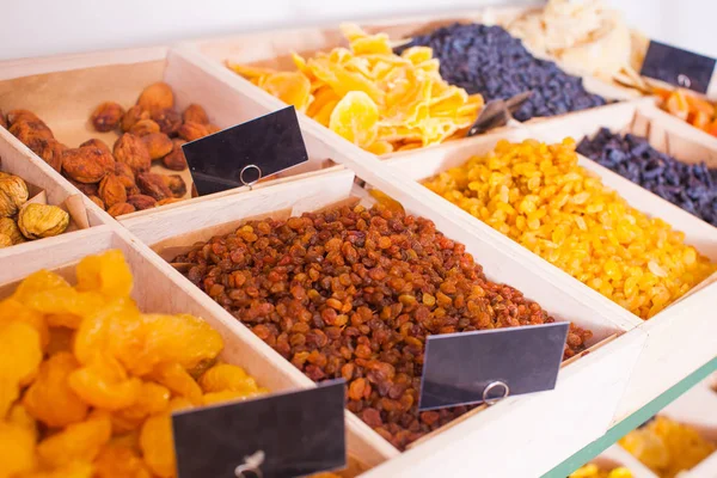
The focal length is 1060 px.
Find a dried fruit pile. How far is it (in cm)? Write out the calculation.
Location: (361, 302)
Edge pixels: (175, 259), (576, 353)
Size in pixels = √((576 − 175)² + (353 − 259)²) = 412 px
Physical size ≈ 31.7 cm
Depth = focal length × physical size / size in pixels = 1060 × 31.7 / 412 = 81.6 cm
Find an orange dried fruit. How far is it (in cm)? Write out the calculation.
Location: (105, 384)
Edge pixels: (71, 374), (139, 393)
Size in pixels = √((139 − 71)² + (393 − 374)²) = 71 px
Physical size ≈ 4.3 cm
Depth = focal length × physical size / size in pixels = 1060 × 4.3 / 71 = 64.2 cm
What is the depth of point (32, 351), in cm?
66.3
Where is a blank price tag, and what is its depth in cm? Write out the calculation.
Location: (490, 365)
Edge pixels: (421, 381), (564, 347)
Size in pixels = √((564 − 421)² + (381 − 347)²) = 147 px
Physical size ≈ 9.8 cm
Depth = focal length × physical size / size in pixels = 1060 × 9.8 / 147 = 70.7 cm
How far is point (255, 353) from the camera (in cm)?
72.9
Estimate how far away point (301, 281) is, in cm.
81.7
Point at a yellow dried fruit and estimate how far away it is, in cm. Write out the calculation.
Location: (55, 393)
Edge pixels: (55, 354), (55, 426)
Size in pixels = 426 − 354 = 72 px
Physical size ≈ 4.5 cm
Depth = focal length × physical size / size in pixels = 1060 × 4.5 / 72 = 66.2 cm
